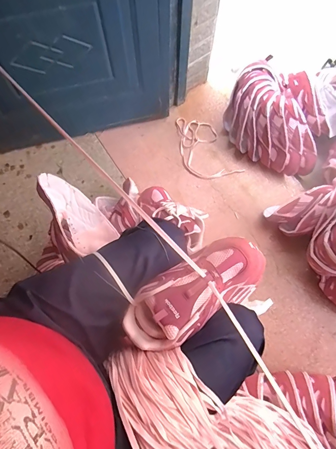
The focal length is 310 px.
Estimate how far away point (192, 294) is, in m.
0.481
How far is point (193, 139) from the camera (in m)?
1.071
